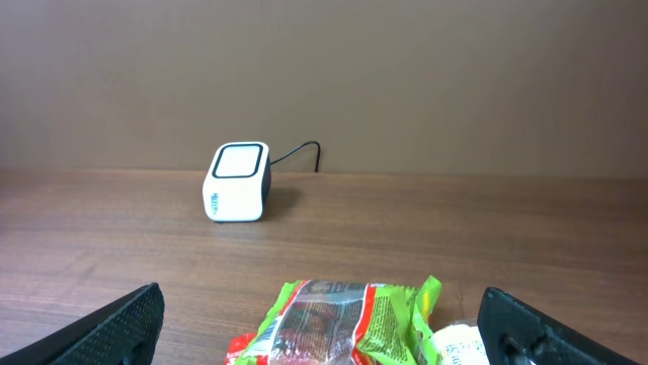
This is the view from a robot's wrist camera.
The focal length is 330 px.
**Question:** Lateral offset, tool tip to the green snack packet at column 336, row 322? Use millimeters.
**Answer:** 12 millimeters to the right.

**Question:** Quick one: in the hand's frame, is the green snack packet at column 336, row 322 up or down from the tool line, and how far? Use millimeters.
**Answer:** 134 millimeters down.

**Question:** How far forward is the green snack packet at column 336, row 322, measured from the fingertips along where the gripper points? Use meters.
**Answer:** 0.114 meters.

